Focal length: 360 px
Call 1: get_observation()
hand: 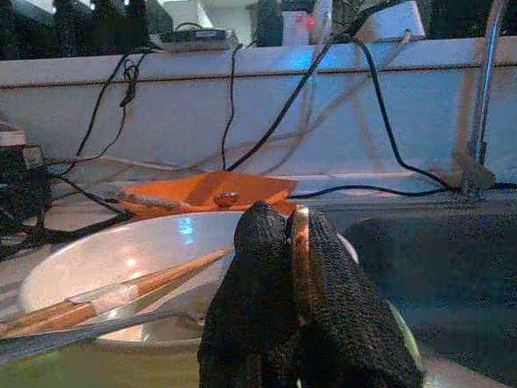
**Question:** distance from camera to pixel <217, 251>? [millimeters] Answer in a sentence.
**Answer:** The camera is 249 millimetres from pixel <217, 251>.

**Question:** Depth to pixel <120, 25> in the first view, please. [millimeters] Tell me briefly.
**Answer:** Close to 594 millimetres.

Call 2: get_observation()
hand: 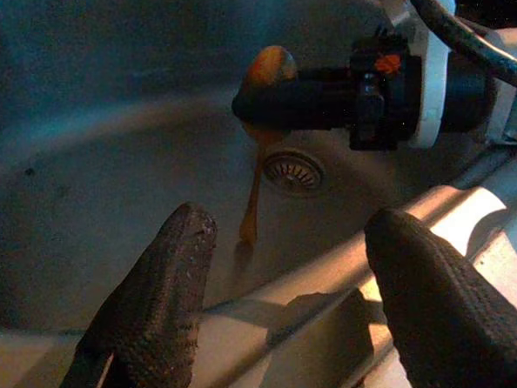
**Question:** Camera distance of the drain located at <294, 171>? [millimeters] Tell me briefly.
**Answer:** Estimated at 444 millimetres.

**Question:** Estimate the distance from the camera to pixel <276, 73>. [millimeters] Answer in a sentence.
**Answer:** I'd say 206 millimetres.

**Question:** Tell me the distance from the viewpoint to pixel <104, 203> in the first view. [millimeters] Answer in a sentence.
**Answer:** It's about 556 millimetres away.

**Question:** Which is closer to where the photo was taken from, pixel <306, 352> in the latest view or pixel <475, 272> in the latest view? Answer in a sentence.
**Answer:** Pretty sure it's pixel <475, 272> in the latest view.

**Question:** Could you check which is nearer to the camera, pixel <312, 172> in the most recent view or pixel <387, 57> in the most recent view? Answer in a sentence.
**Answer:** Pretty sure it's pixel <387, 57> in the most recent view.

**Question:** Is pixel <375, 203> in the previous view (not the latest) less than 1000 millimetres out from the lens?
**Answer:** yes

